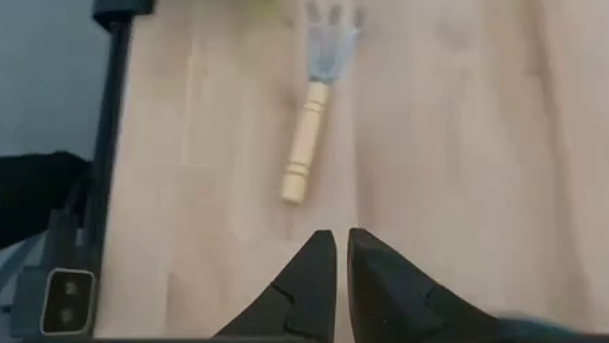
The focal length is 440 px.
Q1. Point column 112, row 268 is how far from the camera? (Unit: cm) Round it.
A1. 33 centimetres

Q2. What's the distance from my viewpoint to the rake? (Unit: cm) Round it.
A2. 33 centimetres

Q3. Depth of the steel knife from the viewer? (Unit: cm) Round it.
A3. not visible

